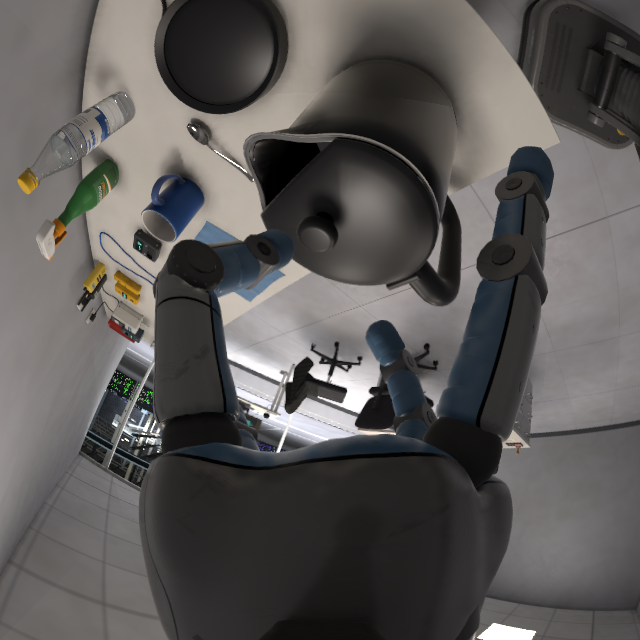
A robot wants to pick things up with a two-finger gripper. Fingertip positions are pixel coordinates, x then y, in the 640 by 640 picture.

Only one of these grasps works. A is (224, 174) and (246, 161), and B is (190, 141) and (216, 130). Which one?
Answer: B

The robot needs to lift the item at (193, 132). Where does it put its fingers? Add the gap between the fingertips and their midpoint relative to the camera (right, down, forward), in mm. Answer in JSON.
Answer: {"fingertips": [[199, 152], [223, 135]], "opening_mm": 60, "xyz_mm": [-162, -262, 355]}

